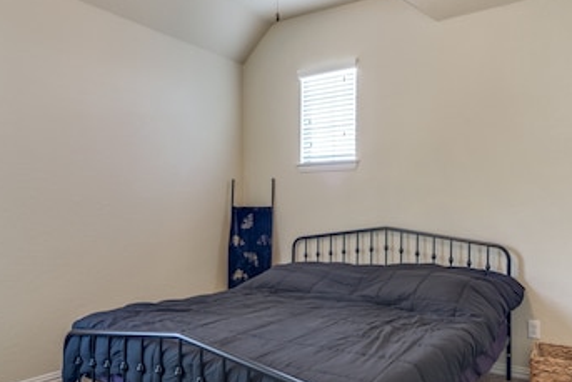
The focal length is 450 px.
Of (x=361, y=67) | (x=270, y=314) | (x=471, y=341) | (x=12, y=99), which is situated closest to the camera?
(x=471, y=341)

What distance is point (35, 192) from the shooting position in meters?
3.28

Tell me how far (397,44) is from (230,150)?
1.92 meters

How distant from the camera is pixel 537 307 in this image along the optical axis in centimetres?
297

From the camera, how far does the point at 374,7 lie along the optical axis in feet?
12.7

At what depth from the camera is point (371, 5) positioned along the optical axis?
390 cm

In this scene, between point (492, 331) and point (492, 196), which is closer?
point (492, 331)

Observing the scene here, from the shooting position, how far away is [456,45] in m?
3.43

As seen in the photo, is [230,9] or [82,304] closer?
[82,304]

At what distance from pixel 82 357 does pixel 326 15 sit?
333cm

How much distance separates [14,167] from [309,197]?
2.24 metres

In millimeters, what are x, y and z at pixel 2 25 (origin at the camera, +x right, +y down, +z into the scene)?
(-1765, -1036, 3162)

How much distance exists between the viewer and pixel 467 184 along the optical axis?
10.9ft

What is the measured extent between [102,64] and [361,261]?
8.39 ft

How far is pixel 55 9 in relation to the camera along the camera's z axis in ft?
11.2

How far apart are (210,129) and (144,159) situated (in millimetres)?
782

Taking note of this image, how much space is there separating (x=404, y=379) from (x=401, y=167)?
2279 millimetres

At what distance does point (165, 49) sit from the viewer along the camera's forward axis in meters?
4.10

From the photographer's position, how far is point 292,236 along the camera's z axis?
431cm

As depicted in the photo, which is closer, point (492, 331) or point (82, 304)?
point (492, 331)

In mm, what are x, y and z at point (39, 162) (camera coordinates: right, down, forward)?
(-1642, -182, 3309)

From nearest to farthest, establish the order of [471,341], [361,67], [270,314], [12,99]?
[471,341] < [270,314] < [12,99] < [361,67]

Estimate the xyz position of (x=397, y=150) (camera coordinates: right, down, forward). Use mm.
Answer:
(944, -326, 3685)
